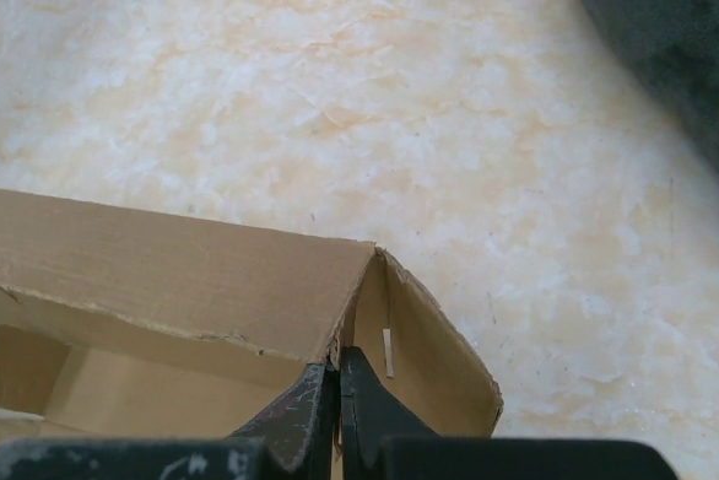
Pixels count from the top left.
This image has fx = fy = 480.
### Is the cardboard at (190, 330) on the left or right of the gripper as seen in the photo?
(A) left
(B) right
A

